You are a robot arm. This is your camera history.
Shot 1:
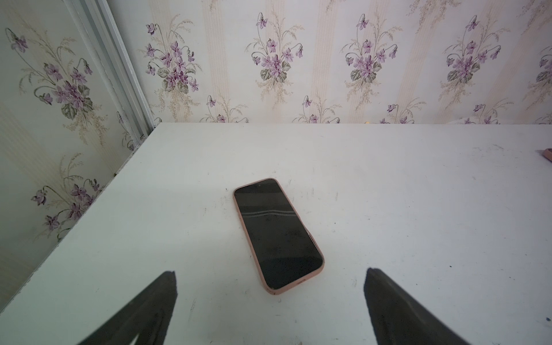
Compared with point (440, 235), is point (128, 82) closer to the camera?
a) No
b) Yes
a
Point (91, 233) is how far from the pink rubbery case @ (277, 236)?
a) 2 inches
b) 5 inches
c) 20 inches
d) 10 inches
d
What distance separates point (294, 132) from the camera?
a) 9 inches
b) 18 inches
b
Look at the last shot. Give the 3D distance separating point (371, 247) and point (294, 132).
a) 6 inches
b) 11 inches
b
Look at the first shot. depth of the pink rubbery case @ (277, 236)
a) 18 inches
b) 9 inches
b
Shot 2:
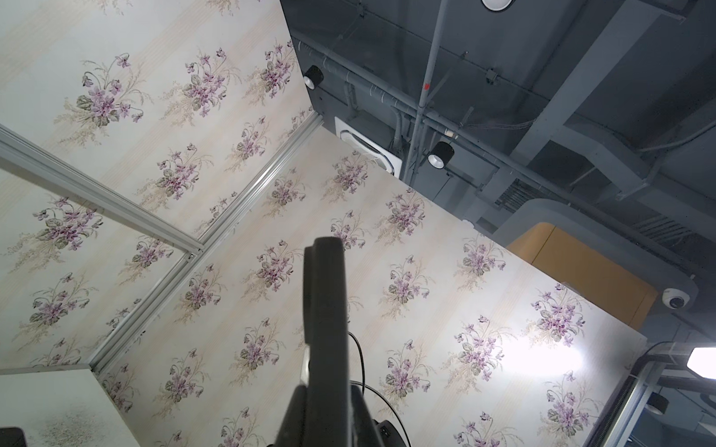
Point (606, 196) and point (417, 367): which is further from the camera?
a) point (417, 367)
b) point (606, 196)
b
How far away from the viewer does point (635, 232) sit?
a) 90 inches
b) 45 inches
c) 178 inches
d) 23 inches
a
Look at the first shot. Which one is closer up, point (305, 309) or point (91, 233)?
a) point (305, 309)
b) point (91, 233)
a
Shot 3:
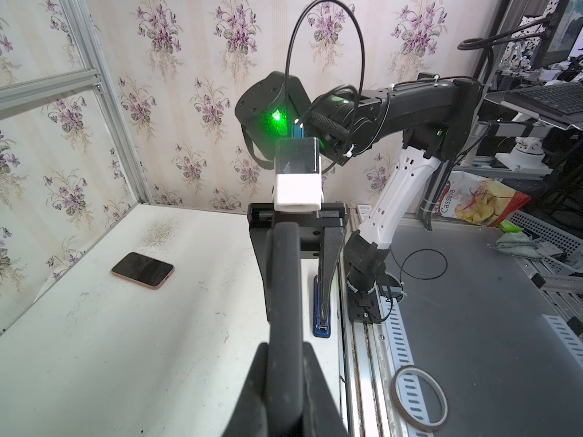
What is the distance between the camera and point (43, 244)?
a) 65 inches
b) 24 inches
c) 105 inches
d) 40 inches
b
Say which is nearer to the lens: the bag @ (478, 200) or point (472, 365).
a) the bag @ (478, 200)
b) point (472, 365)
b
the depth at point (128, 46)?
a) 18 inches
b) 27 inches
b
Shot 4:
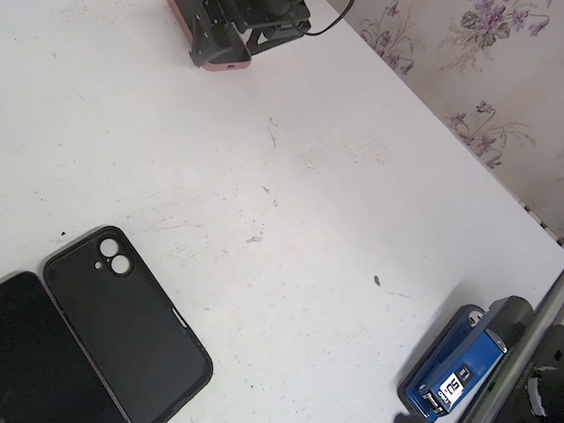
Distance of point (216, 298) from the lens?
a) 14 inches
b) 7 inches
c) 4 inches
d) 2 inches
a
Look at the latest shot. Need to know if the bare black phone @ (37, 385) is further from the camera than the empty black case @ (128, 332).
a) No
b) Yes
a
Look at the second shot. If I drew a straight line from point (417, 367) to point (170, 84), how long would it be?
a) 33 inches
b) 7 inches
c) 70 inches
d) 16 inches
a
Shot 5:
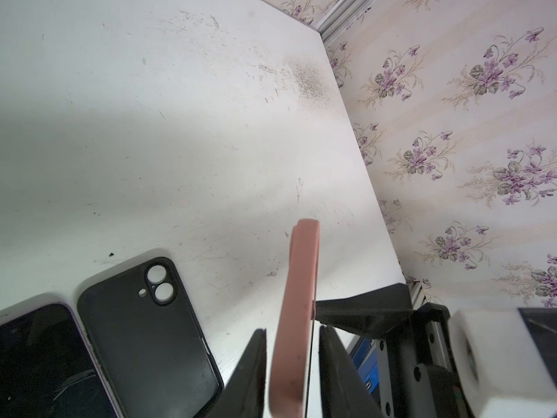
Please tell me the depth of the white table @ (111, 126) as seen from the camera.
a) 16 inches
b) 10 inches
b
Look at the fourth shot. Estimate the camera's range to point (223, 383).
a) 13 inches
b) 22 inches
a
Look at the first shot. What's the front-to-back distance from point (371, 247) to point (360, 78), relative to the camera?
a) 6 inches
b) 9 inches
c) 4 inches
b
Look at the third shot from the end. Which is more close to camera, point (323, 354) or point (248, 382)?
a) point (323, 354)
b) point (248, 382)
b
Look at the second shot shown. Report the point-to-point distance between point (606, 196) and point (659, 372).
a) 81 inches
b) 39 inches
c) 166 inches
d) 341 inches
a
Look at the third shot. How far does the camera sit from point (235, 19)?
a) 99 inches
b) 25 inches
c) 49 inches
b
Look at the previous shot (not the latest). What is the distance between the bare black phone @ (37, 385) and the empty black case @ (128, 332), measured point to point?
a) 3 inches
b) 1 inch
a
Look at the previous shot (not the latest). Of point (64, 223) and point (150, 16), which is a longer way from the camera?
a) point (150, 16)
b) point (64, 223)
a
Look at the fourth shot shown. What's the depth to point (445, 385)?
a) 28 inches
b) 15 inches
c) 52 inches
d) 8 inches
b
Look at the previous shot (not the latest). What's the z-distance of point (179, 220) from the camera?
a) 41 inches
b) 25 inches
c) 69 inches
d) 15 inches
d
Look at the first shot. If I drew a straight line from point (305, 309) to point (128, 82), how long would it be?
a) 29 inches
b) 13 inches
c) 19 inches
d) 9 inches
c
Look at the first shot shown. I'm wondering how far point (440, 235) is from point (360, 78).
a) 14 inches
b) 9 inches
a
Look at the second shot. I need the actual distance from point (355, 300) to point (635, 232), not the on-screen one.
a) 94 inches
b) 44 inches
a
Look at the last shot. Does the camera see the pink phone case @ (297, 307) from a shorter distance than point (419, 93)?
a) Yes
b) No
a
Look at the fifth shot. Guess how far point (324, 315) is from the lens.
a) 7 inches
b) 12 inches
a
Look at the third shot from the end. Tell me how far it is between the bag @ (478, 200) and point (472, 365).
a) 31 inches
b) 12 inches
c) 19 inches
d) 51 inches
c
